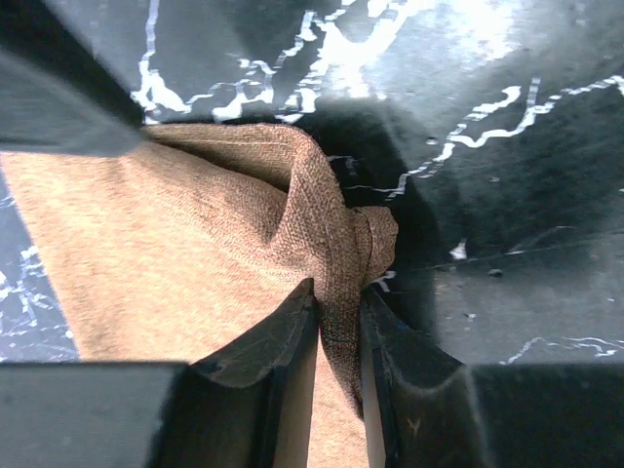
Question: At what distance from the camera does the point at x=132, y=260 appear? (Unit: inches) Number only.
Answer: 8.9

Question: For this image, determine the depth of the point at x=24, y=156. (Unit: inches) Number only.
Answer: 8.9

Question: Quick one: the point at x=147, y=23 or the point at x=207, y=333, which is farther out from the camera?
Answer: point at x=207, y=333

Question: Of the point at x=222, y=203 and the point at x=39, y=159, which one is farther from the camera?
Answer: point at x=39, y=159

